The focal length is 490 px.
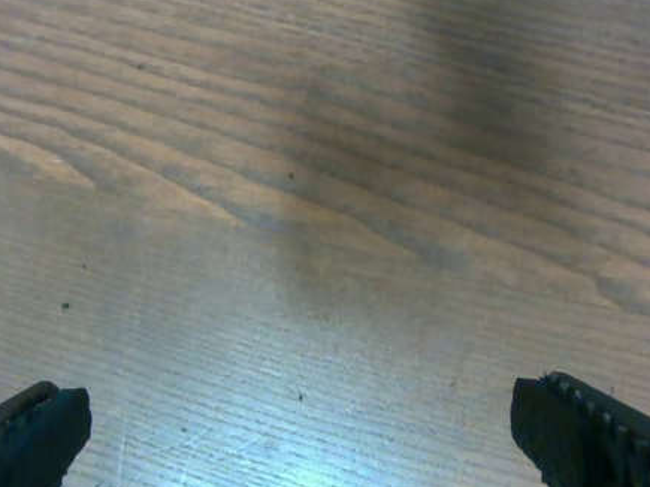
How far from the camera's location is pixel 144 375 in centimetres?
22.2

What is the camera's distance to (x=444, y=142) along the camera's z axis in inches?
9.09

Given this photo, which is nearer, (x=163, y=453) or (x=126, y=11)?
(x=163, y=453)

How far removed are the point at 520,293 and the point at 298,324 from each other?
3.99 inches

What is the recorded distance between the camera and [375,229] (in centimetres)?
22.7

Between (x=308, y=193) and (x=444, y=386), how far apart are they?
0.351ft

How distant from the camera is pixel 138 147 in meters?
0.234

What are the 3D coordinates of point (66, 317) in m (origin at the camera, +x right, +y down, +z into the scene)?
(-0.124, 0.035, 0.226)

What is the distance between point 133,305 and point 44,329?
4.6cm

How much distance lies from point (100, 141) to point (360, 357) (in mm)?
164

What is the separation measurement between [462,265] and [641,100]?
0.374ft

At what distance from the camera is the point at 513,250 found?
0.225 metres

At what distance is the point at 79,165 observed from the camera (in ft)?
0.767

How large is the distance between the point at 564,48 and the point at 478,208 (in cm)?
8.8

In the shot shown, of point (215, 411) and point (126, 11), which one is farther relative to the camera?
point (126, 11)

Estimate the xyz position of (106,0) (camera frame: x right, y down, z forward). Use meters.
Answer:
(-0.113, -0.126, 0.243)

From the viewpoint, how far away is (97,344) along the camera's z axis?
224 millimetres

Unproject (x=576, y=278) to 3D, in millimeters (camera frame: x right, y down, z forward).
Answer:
(112, 16, 223)

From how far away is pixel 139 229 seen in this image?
0.754 ft

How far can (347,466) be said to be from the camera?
0.710 feet
